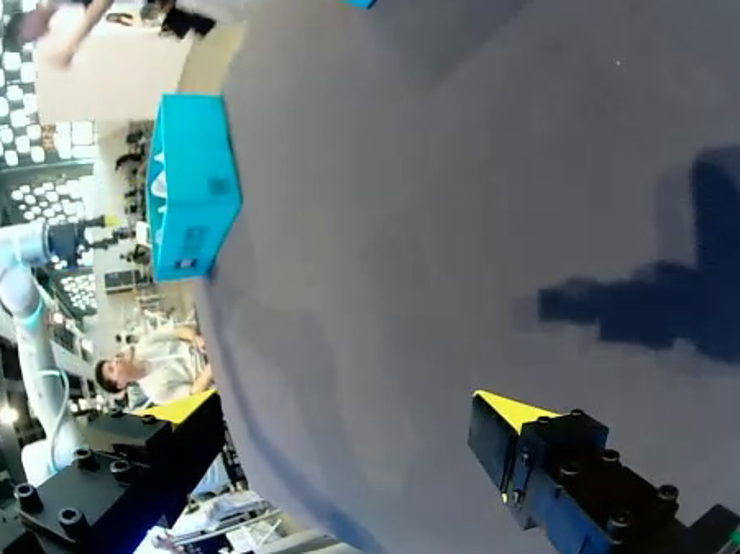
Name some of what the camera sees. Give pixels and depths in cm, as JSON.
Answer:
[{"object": "blue box", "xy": [196, 187], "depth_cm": 54.0}]

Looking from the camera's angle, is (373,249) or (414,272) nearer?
(414,272)

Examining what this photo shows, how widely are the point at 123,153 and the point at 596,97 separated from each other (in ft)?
25.330

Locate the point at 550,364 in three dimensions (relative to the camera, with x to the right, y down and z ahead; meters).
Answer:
(0.126, 0.061, 0.212)

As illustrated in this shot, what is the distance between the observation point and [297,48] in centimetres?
39.8

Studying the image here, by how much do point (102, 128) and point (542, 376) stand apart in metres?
7.690

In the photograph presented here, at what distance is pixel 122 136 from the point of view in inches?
207.79

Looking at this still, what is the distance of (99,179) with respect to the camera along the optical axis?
522.3 cm

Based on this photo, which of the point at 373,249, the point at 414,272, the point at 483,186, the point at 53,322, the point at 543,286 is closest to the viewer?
the point at 543,286

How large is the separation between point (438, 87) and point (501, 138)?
0.074 metres

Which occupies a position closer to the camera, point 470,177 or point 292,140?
point 470,177

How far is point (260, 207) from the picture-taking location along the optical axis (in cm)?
52.8

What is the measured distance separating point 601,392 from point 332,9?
0.477 m

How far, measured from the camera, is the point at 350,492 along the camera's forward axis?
1.421ft

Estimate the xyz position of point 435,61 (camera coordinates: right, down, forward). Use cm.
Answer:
(5.8, -18.0, 24.6)

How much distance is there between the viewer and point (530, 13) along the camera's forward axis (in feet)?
0.568

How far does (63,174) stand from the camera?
464.9cm

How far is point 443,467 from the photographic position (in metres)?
0.294
